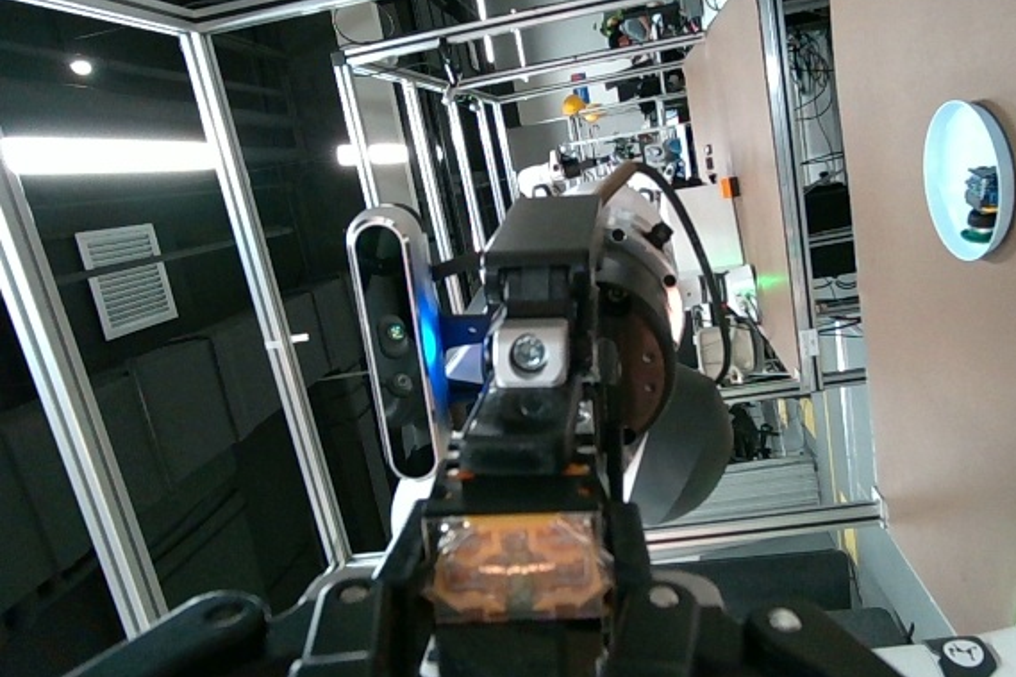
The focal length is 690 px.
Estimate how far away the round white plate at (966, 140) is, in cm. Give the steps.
True size ≈ 17.5 cm
Opposite edges: (960, 101), (978, 258)
Size in pixels = √((978 - 960)² + (258 - 101)²) = 158 px
Depth = focal length · true size / size in pixels = 690 · 17.5 / 158 = 76.4 cm
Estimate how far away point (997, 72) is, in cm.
70.4
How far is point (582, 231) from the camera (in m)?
0.193
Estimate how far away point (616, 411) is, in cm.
26.5
